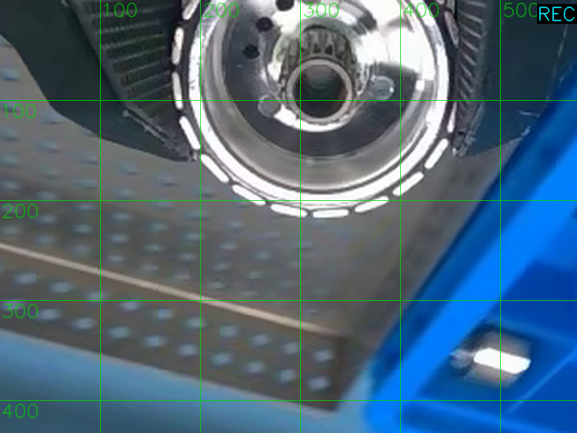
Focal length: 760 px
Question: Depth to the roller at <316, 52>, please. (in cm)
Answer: 9.0

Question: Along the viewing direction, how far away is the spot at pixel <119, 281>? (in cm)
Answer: 36.8

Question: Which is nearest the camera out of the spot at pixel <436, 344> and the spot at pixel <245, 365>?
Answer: spot at pixel <436, 344>

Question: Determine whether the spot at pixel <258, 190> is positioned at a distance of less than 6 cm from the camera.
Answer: no

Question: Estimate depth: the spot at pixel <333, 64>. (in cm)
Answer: 9.0

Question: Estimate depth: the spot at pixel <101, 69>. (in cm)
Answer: 7.7

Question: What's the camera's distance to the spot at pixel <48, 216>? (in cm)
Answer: 34.6

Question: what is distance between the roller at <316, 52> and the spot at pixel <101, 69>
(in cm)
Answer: 2.5

